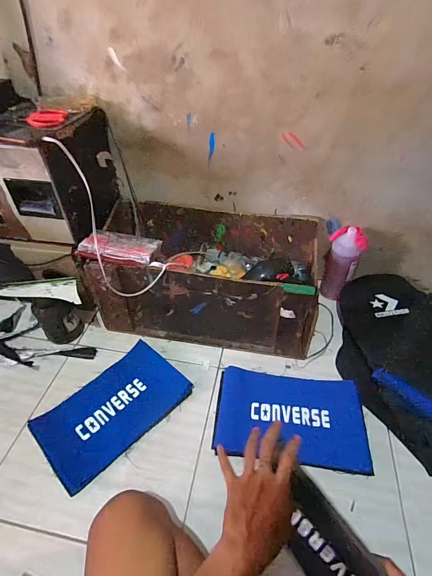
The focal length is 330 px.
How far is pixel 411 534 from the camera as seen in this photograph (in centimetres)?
59.3

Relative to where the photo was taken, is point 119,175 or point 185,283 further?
point 119,175

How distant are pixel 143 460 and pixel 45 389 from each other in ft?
1.053

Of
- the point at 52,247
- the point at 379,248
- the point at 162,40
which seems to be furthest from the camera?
the point at 379,248

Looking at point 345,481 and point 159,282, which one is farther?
point 159,282

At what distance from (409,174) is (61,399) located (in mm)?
1150

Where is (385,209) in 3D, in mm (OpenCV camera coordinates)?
(550, -257, 1069)

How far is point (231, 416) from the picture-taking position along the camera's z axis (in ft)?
2.409

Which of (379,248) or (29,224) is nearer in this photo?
(29,224)

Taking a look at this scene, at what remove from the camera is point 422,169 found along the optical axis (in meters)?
0.960

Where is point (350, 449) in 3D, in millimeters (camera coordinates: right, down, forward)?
(285, 342, 695)

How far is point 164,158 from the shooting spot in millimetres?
952

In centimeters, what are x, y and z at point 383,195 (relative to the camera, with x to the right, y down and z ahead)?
(53.7, -29.9, 105.7)

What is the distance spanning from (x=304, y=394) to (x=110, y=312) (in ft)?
1.768

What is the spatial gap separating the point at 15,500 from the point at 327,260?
0.952 meters

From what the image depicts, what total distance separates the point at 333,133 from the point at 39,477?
104.0cm

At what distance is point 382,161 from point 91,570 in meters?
1.194

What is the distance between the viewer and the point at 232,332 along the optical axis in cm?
86.7

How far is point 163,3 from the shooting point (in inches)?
29.42

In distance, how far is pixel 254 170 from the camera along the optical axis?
93.2cm

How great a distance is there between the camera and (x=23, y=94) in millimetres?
876

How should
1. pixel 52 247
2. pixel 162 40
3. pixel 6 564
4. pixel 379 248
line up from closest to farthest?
1. pixel 6 564
2. pixel 162 40
3. pixel 52 247
4. pixel 379 248

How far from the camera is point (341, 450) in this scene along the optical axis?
69.4 centimetres
